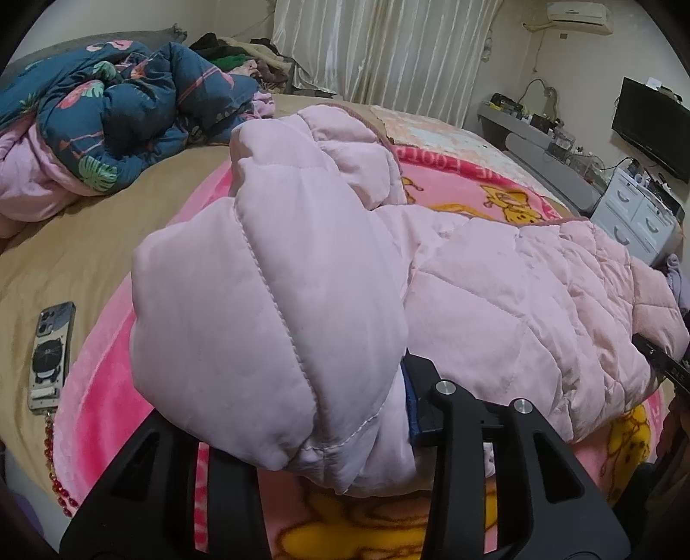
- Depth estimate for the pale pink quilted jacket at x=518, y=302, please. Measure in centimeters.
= 13.9
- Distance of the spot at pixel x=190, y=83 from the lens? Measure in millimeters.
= 459
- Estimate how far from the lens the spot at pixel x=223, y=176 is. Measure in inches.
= 18.0
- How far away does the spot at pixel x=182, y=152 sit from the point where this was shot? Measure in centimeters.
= 56.7
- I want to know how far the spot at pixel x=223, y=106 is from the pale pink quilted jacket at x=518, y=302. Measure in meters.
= 0.761
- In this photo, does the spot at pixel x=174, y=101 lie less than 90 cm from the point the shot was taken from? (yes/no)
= yes
